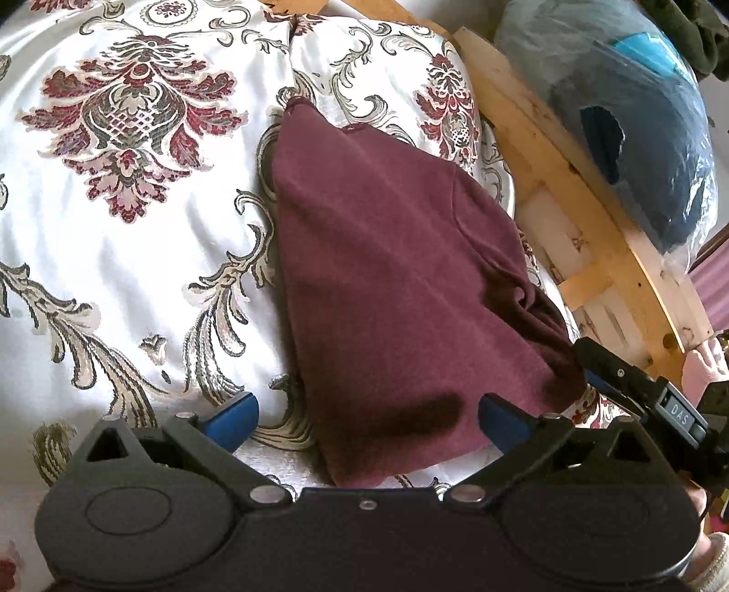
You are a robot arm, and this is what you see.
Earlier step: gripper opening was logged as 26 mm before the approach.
camera-to-surface at (207, 182) minus camera-to-white floral bedspread seen at (114, 237)? Estimated 5.3 centimetres.
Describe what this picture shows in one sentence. A maroon piece of clothing lies on a white bedspread with red and beige floral patterns, with an open gripper in the foreground, a second device marked DAS at the right, and a wooden frame and plastic bag behind.
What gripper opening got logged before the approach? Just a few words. 26 mm
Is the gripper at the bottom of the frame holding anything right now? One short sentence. No, its two fingers are apart and nothing is clamped between them.
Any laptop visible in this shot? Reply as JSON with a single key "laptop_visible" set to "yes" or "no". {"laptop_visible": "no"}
